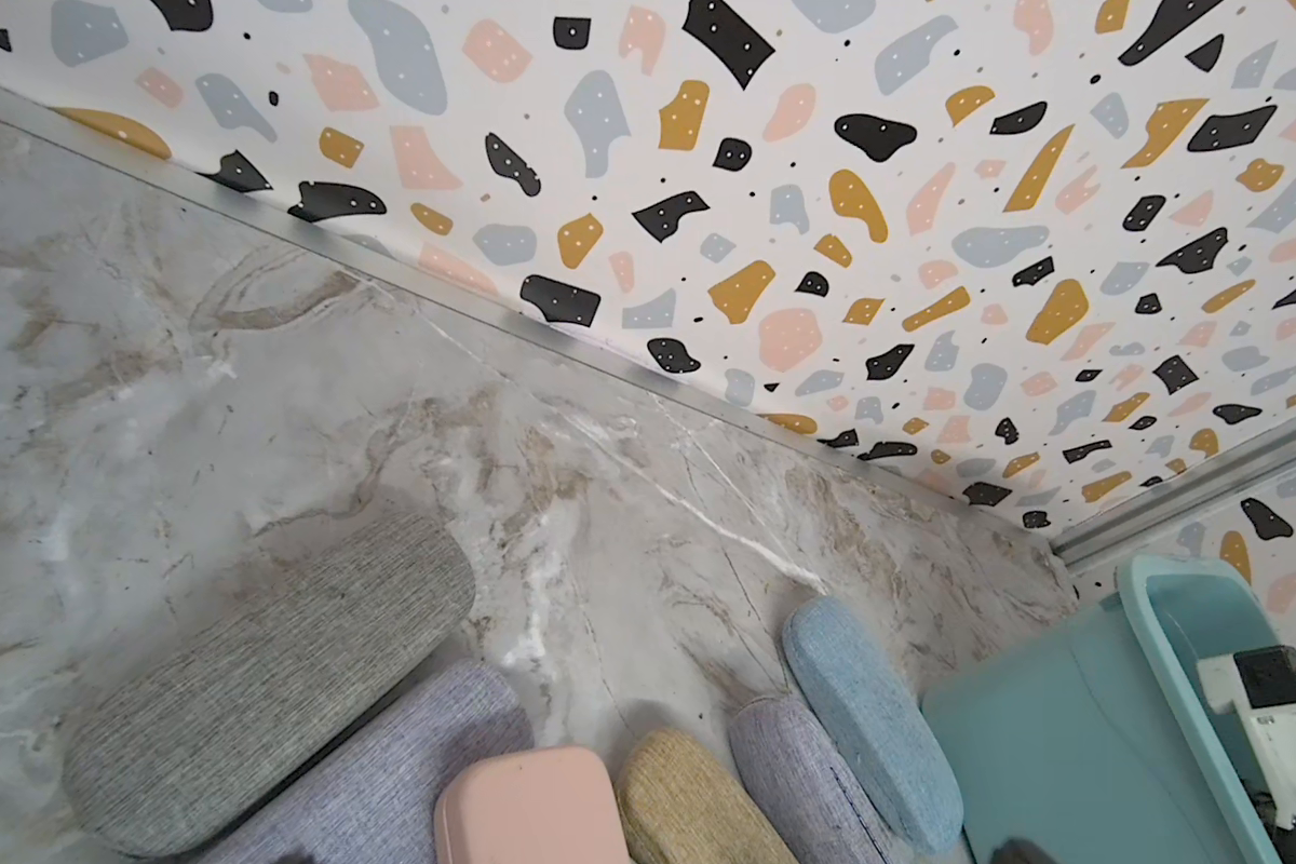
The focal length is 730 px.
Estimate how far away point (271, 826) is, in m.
0.242
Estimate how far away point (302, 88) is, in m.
0.371
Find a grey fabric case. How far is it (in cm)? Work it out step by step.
Location: (191, 741)
Edge pixels: (225, 617), (315, 753)
Size in pixels = √((315 − 225)² + (753 − 617)²) = 163 px
Actual size ≈ 5.7 cm
Distance = focal length × actual size ÷ size in pixels = 730 × 5.7 ÷ 163 = 25.5 cm
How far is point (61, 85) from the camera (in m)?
0.359
